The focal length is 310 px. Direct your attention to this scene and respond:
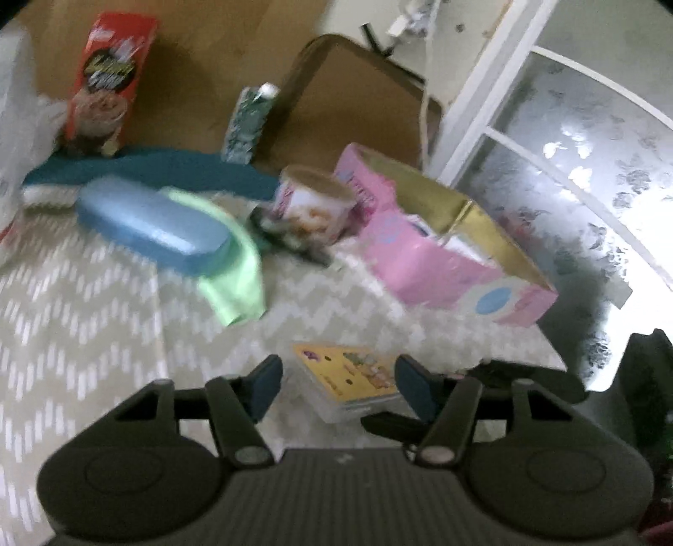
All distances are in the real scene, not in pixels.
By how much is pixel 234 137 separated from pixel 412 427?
1.477ft

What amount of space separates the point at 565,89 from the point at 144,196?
0.795 meters

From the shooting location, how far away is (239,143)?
0.424 metres

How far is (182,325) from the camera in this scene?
0.176m

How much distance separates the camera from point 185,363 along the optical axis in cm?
15.9

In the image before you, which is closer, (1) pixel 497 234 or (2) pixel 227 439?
(2) pixel 227 439

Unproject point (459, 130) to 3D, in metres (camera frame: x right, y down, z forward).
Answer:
(0.284, -0.391, 0.671)

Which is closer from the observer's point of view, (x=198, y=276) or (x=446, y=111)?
(x=198, y=276)

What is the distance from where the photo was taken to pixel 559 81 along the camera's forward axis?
0.470 metres

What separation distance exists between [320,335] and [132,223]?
16.0 cm

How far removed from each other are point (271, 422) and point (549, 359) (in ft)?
1.396

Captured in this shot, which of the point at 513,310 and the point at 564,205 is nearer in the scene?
the point at 513,310

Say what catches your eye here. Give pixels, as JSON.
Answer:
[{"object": "packet", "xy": [347, 377]}]

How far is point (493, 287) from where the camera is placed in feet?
1.096

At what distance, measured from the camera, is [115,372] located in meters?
0.130

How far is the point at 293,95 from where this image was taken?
0.462 meters

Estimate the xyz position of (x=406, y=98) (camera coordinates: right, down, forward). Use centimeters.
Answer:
(12.4, -38.3, 54.2)

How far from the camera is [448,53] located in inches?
21.18
